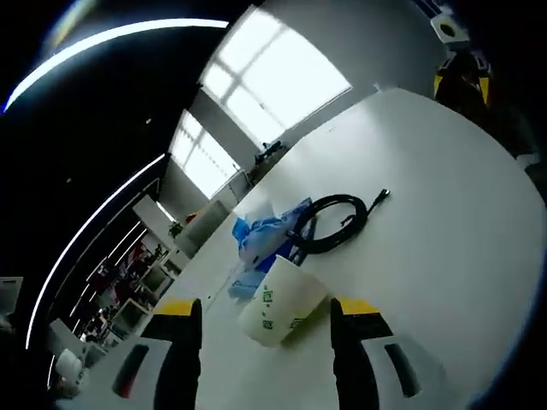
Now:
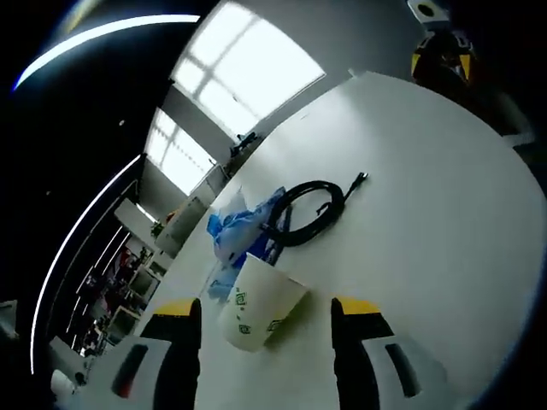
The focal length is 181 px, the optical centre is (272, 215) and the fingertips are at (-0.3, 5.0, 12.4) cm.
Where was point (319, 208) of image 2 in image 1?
[343, 220]
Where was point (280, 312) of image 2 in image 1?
[303, 311]
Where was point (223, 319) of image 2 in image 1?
[245, 315]
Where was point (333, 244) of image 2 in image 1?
[355, 254]
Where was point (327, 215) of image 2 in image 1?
[351, 227]
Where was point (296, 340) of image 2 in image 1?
[313, 338]
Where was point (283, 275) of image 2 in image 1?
[309, 277]
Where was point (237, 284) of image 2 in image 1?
[264, 282]
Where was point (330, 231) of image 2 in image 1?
[352, 241]
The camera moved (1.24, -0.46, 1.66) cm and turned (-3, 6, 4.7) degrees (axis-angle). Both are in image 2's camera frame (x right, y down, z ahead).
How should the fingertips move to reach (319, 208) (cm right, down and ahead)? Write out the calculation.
In image 1: (343, 220)
Lens distortion: small
Without the rotation = (343, 220) rotated by (3, -6, -4.7) degrees = (322, 206)
Disparity in x = 322 - 319 = 3 px, too small to triangulate
Depth ~ 24.2 cm
Right of the camera ~ 6.5 cm
Down from the camera ~ -1.0 cm
From the fingertips = (right, down, depth) - fingertips = (6.5, -1.0, 24.2) - (-0.3, 5.0, 12.4) = (6.8, -6.0, 11.8) cm
Is that point where the fingertips would close? no
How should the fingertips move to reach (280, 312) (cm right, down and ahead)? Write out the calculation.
In image 1: (303, 311)
Lens distortion: large, but it has little effect on this depth
Without the rotation = (303, 311) rotated by (3, -6, -4.7) degrees = (290, 296)
Disparity in y = 296 - 312 = -16 px
Pixels from centre = 296 - 215 = 81 px
Depth = (focal length * move down - pixels from centre * move ahead) / disparity = (181 * (-0.46) - 81 * 1.66) / (-16) = (-83.26 - 134.46) / (-16) = -217.72 / (-16) = 13.6 cm
Right of the camera ~ 0.7 cm
Down from the camera ~ 8.0 cm
From the fingertips = (right, down, depth) - fingertips = (0.7, 8.0, 13.6) - (-0.3, 5.0, 12.4) = (1.0, 3.0, 1.2) cm
Is that point where the fingertips would close? no
